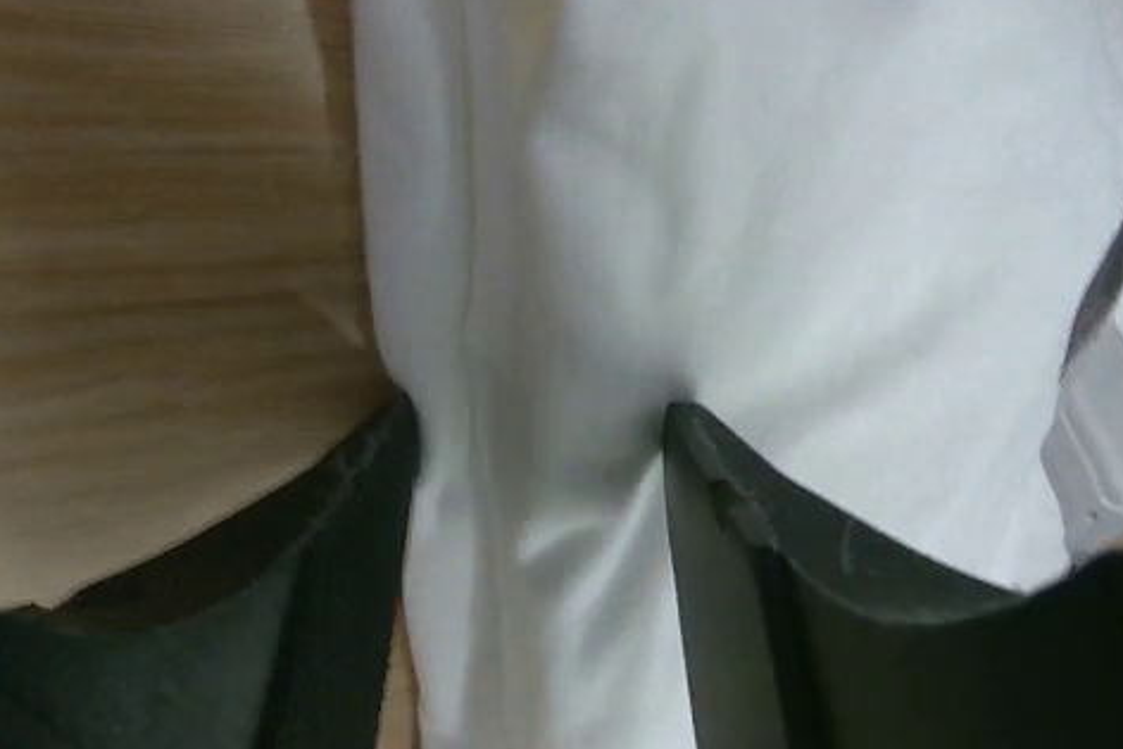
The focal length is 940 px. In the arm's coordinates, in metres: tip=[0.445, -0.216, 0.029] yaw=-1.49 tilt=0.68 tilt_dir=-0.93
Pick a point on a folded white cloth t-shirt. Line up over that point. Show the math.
Folded white cloth t-shirt: at (802, 150)
Where the gripper would land: (545, 412)
Offset right in the picture ≈ 0.036 m
Offset up in the picture ≈ 0.042 m
Picture right, in the arm's axes = (cos(yaw), sin(yaw)) = (cos(-1.49), sin(-1.49)) = (0.081, -0.997)
Picture up, in the arm's axes = (-sin(yaw), cos(yaw)) = (0.997, 0.081)
Move = offset right * picture right + offset up * picture up = 0.036 * (0.081, -0.997) + 0.042 * (0.997, 0.081) = (0.045, -0.032) m
Goal = tip + move = (0.445, -0.216) + (0.045, -0.032) = (0.490, -0.248) m
Distance to move = sqrt(0.045^2 + (-0.032)^2) = 0.055 m
Already lined up (within 0.02 m)? 0.055 >= 0.02, so no
